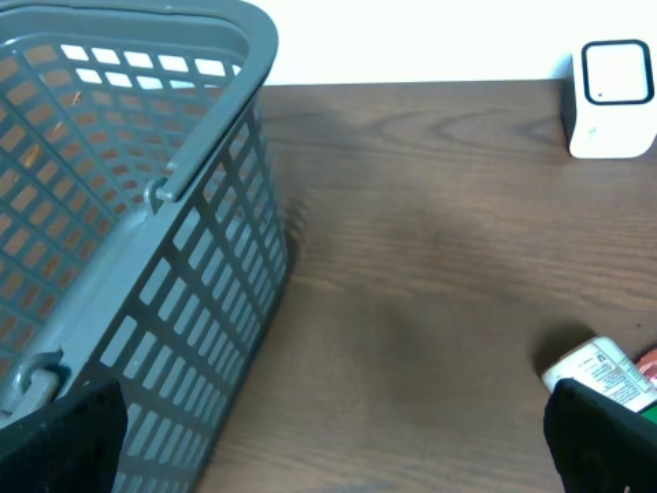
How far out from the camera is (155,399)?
0.278 metres

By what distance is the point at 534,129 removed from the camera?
568 mm

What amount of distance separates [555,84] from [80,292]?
665mm

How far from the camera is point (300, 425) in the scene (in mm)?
418

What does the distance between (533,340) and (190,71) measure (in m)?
0.390

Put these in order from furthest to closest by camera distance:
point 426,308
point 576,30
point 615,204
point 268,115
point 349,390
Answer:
1. point 268,115
2. point 576,30
3. point 615,204
4. point 426,308
5. point 349,390

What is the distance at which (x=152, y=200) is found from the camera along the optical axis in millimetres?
223

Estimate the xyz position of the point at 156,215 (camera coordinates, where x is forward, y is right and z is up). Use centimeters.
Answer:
(22.2, -8.6, 1.5)

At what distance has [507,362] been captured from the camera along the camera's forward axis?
42.0 cm

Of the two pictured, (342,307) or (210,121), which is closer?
(210,121)

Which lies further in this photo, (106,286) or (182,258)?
(182,258)

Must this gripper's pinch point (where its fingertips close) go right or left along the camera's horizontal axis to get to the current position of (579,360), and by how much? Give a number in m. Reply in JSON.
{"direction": "right", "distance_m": 0.200}

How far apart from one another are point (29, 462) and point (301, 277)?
0.436 metres

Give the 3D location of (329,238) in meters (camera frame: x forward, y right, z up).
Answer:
(0.527, 0.001, 0.009)

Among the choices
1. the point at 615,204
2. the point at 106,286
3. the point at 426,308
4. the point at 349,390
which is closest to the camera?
the point at 106,286

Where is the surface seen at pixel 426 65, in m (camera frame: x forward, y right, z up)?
(0.628, 0.139, 0.257)

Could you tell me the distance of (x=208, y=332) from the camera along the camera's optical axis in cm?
32.3

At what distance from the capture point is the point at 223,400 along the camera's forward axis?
39.7 centimetres

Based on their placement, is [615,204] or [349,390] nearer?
[349,390]

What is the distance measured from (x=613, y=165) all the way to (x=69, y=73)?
1.922 ft

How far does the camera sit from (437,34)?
1.930 ft

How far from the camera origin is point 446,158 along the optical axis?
0.565m

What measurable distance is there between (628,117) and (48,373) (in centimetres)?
56.9

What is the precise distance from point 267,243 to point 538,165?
1.168ft

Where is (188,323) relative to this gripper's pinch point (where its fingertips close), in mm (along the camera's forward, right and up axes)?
(194, -91, -16)

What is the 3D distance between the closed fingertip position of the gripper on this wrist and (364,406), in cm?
34.5

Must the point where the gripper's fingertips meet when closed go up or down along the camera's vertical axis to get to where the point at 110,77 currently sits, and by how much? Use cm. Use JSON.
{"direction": "up", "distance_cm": 18.3}
